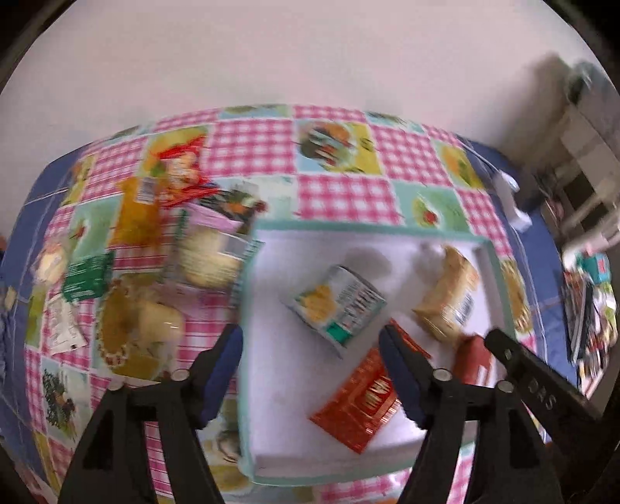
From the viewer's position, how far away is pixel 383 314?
219mm

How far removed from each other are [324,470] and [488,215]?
0.41 metres

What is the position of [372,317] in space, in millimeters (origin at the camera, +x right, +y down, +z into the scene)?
(53, 43, 191)

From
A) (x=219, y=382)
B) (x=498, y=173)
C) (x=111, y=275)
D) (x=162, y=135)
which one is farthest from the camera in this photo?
(x=498, y=173)

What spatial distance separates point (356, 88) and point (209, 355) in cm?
43.2

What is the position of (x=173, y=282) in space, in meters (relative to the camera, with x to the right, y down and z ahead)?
(-0.118, 0.014, 0.184)

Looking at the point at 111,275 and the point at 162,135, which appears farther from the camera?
the point at 162,135

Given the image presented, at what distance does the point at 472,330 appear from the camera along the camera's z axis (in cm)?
21.9

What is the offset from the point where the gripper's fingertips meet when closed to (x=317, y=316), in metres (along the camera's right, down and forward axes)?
(0.007, 0.005, 0.055)

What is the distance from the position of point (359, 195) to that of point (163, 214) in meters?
0.24

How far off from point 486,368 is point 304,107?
0.45 meters

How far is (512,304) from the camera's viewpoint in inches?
9.26

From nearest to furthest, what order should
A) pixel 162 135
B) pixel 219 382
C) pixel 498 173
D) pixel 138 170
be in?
pixel 219 382, pixel 138 170, pixel 162 135, pixel 498 173

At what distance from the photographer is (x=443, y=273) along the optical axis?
0.22 metres

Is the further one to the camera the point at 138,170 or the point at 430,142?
the point at 430,142

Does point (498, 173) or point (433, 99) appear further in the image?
point (498, 173)

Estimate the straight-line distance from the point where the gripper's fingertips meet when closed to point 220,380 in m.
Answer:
0.06

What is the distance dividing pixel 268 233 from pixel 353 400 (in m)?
0.17

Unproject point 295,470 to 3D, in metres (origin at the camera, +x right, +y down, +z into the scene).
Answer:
(-0.011, 0.178, 0.151)

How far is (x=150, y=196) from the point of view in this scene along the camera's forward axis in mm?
213

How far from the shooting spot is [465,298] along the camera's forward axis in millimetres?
192

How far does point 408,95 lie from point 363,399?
47.1 cm

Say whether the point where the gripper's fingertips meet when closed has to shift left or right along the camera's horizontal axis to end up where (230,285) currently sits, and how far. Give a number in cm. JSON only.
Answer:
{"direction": "left", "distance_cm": 6.3}

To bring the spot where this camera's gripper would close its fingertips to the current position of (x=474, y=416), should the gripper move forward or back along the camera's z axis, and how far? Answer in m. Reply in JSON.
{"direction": "back", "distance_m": 0.073}

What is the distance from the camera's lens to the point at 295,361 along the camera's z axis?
195mm

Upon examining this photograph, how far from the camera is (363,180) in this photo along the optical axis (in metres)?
0.29

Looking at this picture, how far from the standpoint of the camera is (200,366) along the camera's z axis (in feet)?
0.25
